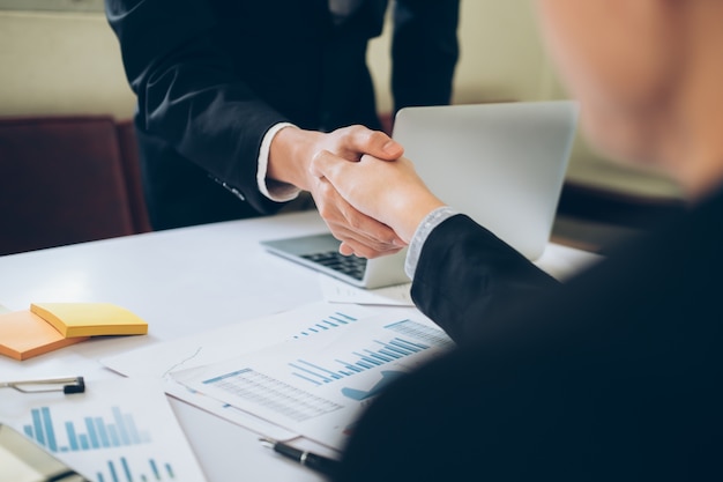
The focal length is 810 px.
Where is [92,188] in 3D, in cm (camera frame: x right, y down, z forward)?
(-70, -14, 211)

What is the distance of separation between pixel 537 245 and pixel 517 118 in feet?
0.92

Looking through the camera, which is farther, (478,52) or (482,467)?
(478,52)

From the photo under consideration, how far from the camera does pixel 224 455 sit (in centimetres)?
73

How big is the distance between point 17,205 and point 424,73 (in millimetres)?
1052

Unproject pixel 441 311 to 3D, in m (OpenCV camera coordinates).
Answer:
(0.08, 0.07, 0.82)

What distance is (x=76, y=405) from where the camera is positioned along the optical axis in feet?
2.63

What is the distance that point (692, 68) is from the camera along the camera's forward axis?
1.07ft

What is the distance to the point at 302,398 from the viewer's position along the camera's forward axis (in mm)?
832

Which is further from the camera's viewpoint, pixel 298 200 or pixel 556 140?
pixel 298 200

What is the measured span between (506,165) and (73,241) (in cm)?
127

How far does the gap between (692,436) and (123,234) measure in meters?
2.02

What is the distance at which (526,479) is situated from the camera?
322mm

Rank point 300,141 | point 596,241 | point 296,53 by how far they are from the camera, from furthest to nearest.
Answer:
1. point 596,241
2. point 296,53
3. point 300,141

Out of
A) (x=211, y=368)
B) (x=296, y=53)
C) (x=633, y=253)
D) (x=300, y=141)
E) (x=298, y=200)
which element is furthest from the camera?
(x=298, y=200)

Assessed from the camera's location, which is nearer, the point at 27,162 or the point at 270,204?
the point at 270,204

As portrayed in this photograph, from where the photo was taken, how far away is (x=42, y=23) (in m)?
2.06

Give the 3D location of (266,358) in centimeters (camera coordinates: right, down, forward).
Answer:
(-11, 13, 92)

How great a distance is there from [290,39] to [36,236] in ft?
2.74

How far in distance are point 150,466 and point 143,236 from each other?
809mm

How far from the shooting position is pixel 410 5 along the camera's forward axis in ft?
6.55

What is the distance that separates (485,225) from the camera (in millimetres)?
1284

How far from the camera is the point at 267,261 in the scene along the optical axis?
4.40 feet
